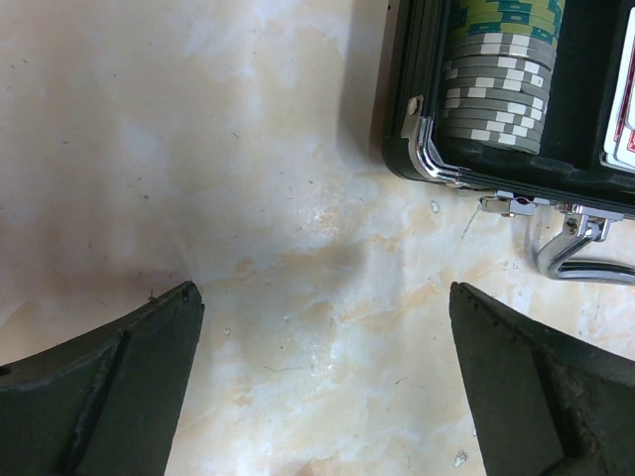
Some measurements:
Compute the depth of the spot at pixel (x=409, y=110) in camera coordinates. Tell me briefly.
150 mm, roughly.

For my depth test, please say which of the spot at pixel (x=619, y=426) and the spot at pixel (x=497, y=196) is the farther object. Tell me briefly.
Probably the spot at pixel (x=497, y=196).

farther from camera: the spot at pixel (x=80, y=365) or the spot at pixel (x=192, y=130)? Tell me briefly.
The spot at pixel (x=192, y=130), by depth.

